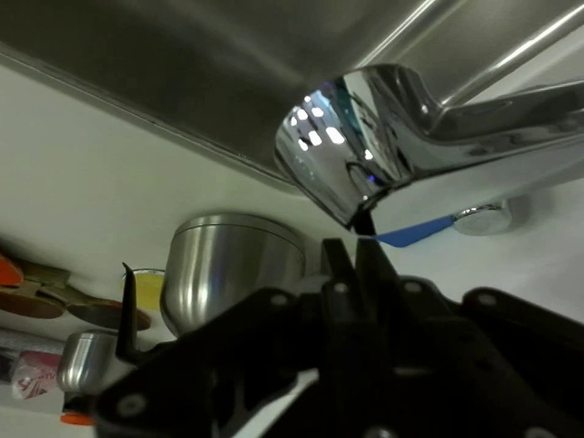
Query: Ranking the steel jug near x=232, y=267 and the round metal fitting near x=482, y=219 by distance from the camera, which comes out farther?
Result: the steel jug
